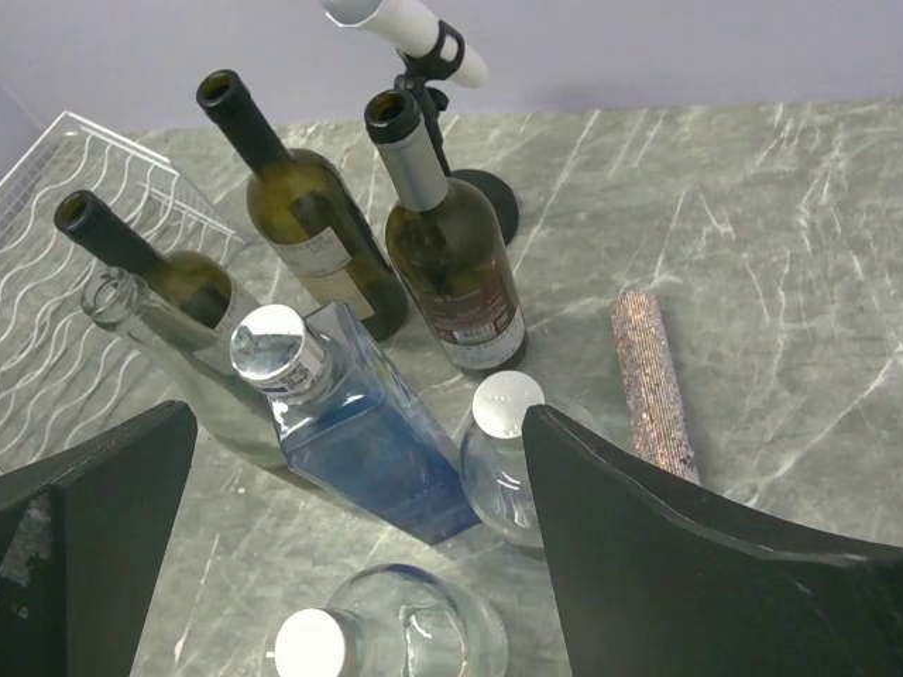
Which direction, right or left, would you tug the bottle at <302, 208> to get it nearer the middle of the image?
Right
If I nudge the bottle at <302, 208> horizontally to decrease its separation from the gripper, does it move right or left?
Right
